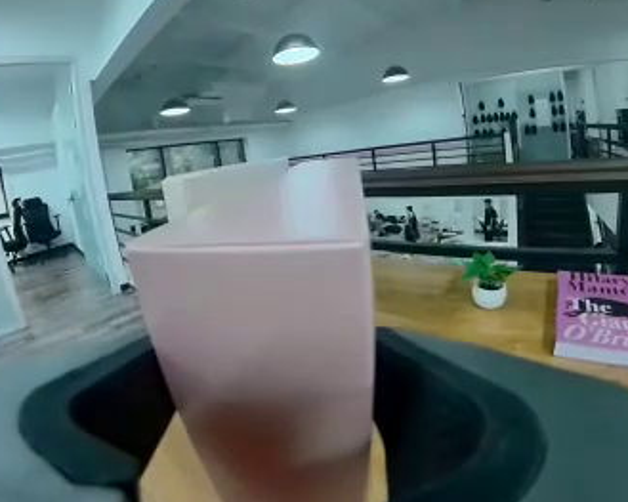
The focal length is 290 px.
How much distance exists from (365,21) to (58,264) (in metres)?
6.724

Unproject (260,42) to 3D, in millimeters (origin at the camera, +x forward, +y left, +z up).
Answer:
(4334, 919, 3794)

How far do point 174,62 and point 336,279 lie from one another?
19.656 ft

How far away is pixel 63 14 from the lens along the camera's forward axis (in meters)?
1.482

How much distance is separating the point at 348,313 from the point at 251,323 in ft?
0.079

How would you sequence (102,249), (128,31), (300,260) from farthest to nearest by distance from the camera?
(102,249) → (128,31) → (300,260)

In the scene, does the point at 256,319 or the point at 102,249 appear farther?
the point at 102,249

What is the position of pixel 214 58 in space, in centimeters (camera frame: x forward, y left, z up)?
(455.5, 189.7, 371.1)

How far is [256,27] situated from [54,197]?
15.469 feet

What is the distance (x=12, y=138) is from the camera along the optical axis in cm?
298.2

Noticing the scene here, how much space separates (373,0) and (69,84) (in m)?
4.574

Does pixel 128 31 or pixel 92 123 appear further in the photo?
pixel 92 123

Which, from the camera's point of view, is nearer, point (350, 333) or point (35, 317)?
point (350, 333)

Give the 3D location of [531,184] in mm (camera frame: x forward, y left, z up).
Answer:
(619, -537, 138)

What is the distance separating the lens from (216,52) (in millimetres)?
4297

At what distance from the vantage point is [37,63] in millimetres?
1487

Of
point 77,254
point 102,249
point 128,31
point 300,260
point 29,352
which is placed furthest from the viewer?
point 77,254

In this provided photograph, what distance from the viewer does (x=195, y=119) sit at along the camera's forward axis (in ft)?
16.265

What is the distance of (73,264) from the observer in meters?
3.415

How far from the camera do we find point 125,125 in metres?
4.424

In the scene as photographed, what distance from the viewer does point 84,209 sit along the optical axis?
238.1 centimetres

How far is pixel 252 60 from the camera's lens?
508.4cm
